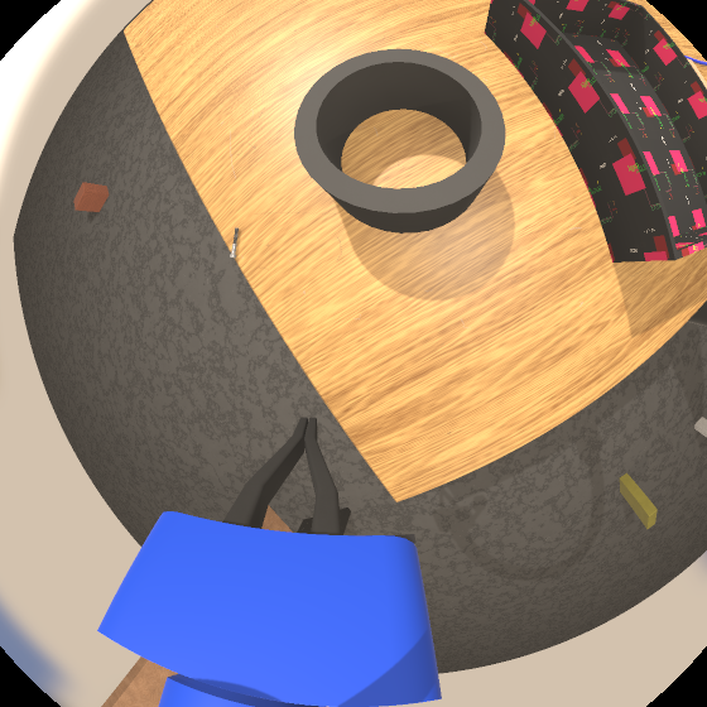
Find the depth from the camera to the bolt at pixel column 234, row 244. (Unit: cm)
17.2
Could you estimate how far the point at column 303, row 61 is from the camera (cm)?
13.1
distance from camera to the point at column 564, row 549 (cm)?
116.0
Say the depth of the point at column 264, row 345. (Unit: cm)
123.1
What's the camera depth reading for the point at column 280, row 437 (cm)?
133.3
